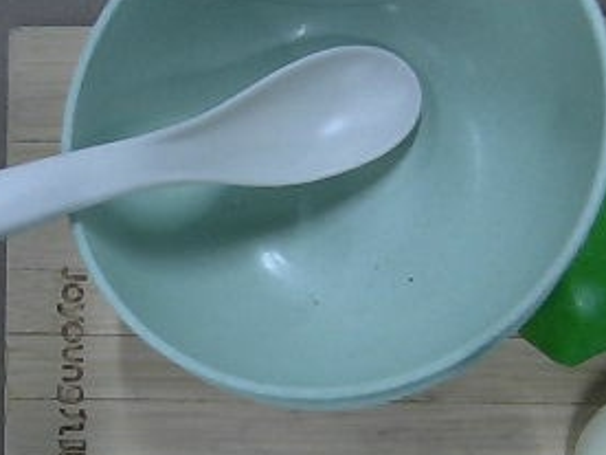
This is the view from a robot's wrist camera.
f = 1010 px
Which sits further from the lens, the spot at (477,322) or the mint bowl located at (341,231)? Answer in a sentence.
The mint bowl located at (341,231) is the more distant one.
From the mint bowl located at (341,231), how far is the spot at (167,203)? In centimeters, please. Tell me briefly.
Just about 5.1 centimetres.
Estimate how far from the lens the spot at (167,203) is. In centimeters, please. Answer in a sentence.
That's 28.9 centimetres.
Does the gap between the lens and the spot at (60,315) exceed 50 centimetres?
no
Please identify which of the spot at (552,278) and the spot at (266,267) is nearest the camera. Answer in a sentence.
The closer one is the spot at (552,278).
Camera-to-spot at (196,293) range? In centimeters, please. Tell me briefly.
About 28.1 centimetres from the camera.
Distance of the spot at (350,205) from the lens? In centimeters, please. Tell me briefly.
29.8 centimetres.
